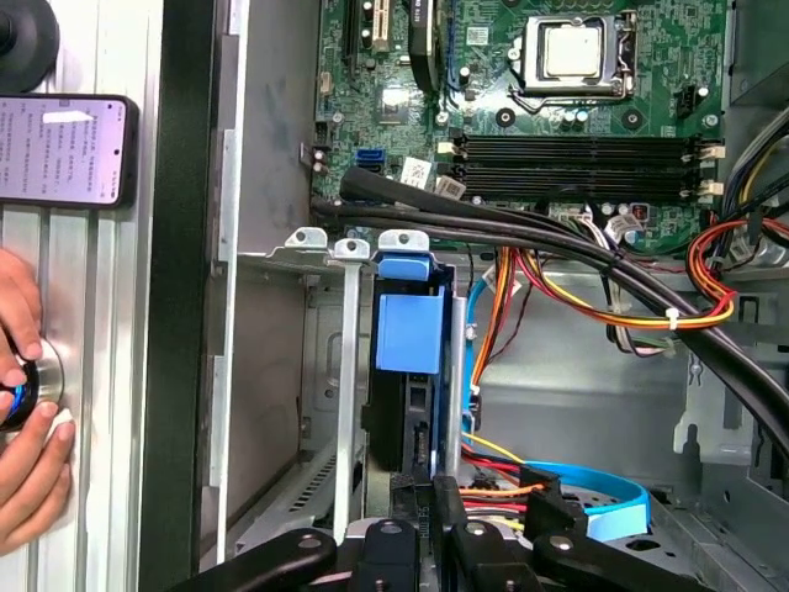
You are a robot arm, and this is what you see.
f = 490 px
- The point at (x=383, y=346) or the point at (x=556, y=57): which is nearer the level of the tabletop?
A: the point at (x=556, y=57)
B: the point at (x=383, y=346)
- A
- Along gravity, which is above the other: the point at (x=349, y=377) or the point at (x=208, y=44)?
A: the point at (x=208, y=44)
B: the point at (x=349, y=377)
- A
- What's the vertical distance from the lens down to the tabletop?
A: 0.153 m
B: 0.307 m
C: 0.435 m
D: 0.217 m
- B
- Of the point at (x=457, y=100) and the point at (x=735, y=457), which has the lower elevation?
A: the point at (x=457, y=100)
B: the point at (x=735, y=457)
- A
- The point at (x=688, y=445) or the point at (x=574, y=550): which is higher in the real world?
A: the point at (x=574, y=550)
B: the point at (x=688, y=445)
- A
